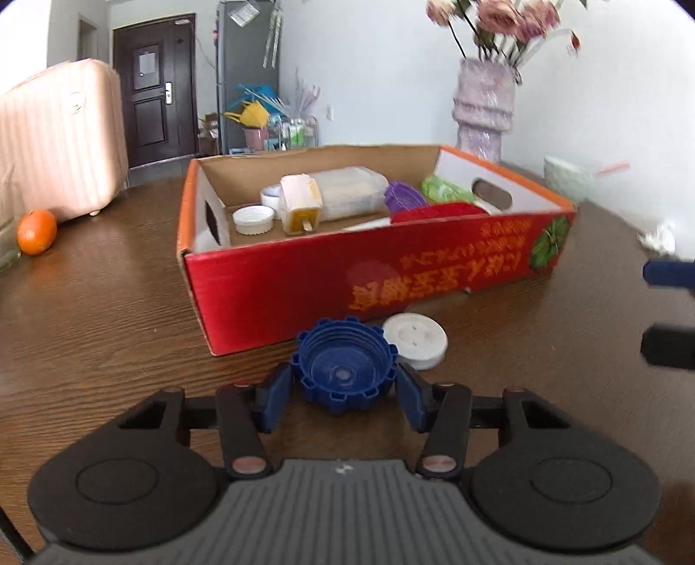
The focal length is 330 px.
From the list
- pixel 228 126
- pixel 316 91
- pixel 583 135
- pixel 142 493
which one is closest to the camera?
pixel 142 493

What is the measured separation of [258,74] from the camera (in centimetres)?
239.2

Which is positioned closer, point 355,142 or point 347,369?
point 347,369

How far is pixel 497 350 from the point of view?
0.198 m

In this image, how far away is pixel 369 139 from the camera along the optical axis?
144.2 centimetres

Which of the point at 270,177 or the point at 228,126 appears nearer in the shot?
the point at 270,177

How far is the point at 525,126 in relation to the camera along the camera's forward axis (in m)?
0.680

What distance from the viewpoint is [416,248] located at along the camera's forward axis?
0.631ft

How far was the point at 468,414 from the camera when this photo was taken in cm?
8.1

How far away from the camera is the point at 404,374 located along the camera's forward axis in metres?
0.129

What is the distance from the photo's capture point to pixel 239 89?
7.446 feet

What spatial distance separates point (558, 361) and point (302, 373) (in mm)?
174

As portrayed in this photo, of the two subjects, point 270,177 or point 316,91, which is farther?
point 316,91

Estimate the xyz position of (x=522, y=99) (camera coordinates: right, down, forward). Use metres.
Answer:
(0.467, -0.506, 0.654)

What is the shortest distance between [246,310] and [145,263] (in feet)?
0.555

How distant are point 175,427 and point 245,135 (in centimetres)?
295.4

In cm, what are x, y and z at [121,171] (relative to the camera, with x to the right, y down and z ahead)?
(-34.8, -18.5, 39.2)

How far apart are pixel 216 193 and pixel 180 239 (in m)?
0.211

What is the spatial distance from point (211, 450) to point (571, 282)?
33.6 cm

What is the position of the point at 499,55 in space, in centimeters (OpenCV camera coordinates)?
(31.1, -47.5, 47.3)

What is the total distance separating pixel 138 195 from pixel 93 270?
0.734 ft

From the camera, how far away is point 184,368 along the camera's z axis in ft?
0.569

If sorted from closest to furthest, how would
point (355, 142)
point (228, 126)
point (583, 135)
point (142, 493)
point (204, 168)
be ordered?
point (142, 493)
point (204, 168)
point (583, 135)
point (355, 142)
point (228, 126)
